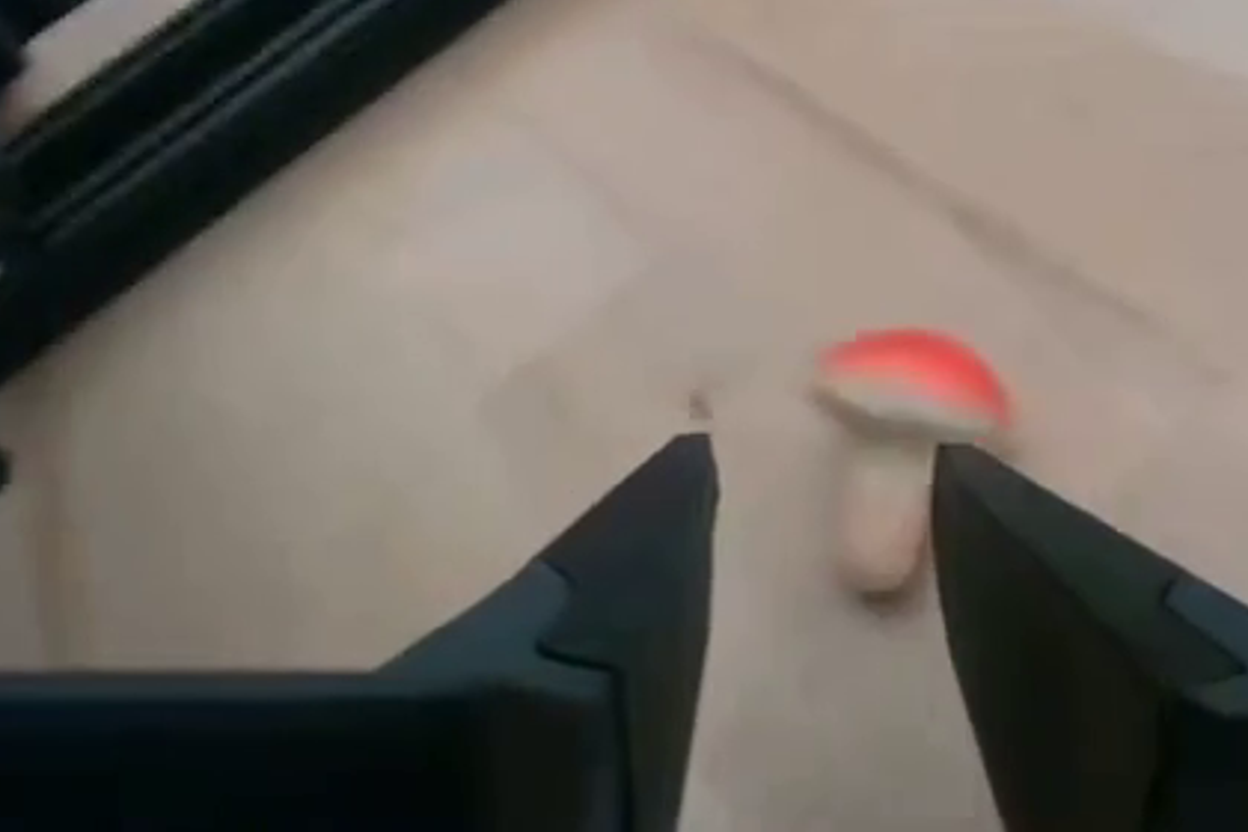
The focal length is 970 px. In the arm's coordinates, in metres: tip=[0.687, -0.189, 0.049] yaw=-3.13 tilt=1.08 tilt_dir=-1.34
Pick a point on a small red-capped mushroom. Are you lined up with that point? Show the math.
Small red-capped mushroom: at (901, 441)
Spot straight below the gripper: (923, 599)
Gap right in the image ≈ 0.001 m
Gap up in the image ≈ 0.022 m
Image right, in the arm's axes = (cos(yaw), sin(yaw)) = (cos(-3.13), sin(-3.13)) = (-1.000, -0.012)
Image up, in the arm's axes = (-sin(yaw), cos(yaw)) = (0.012, -1.000)
Move = gap right * image right + gap up * image up = 0.001 * (-1.000, -0.012) + 0.022 * (0.012, -1.000) = (-0.001, -0.022) m
Goal = tip + move = (0.687, -0.189) + (-0.001, -0.022) = (0.686, -0.211) m
Distance to move = sqrt((-0.001)^2 + (-0.022)^2) = 0.022 m
Lined up (within 0.02 m)? 0.022 >= 0.02, so no
